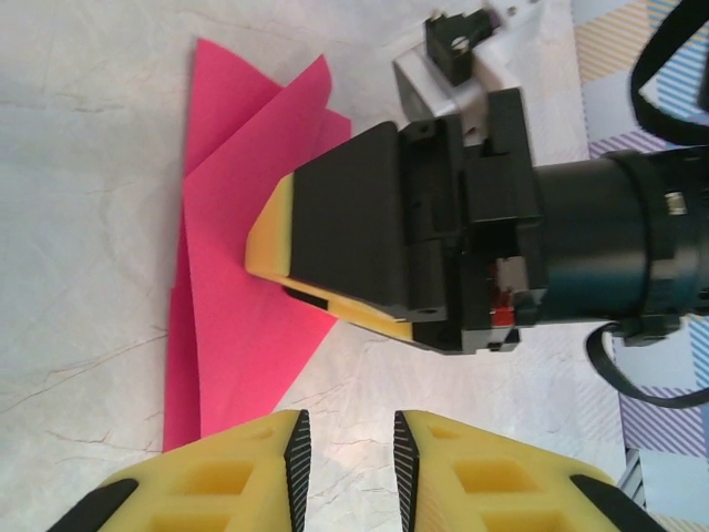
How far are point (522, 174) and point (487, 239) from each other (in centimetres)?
2.0

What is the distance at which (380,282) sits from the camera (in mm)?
125

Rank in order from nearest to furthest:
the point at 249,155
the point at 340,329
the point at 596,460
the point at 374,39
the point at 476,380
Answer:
the point at 249,155
the point at 340,329
the point at 374,39
the point at 476,380
the point at 596,460

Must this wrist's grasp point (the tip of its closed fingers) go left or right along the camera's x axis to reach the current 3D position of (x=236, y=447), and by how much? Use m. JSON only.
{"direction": "left", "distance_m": 0.019}

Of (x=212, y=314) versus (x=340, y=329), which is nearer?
(x=212, y=314)

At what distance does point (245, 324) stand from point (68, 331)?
0.062 meters

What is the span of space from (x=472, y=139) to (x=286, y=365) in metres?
0.124

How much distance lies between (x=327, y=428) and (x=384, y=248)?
0.113 m

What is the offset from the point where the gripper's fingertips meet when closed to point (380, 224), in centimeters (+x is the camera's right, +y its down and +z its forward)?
(0.9, -4.8, 3.8)

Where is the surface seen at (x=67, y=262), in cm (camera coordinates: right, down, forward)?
(-8.8, -0.2, 13.5)

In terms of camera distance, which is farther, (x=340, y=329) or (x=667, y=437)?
(x=667, y=437)

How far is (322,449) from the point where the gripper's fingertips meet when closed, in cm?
11.9

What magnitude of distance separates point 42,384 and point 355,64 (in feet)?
0.694

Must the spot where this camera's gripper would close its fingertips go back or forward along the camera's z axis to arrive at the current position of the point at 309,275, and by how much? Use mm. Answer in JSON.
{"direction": "forward", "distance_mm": 41}

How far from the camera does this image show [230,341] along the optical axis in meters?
0.169

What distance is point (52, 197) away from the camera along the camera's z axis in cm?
13.4

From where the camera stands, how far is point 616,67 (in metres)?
0.590

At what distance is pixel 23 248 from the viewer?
12.7 centimetres

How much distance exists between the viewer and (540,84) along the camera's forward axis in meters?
0.460

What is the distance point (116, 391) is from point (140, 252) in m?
0.047

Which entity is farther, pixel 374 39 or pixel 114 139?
pixel 374 39

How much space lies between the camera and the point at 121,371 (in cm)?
14.3

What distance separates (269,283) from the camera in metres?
0.186

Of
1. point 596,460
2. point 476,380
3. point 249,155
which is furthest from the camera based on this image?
point 596,460

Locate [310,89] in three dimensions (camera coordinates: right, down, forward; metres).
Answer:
(-0.018, -0.086, 0.208)

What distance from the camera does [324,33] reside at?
0.229m

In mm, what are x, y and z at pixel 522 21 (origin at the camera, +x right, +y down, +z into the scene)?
(67, -95, 166)
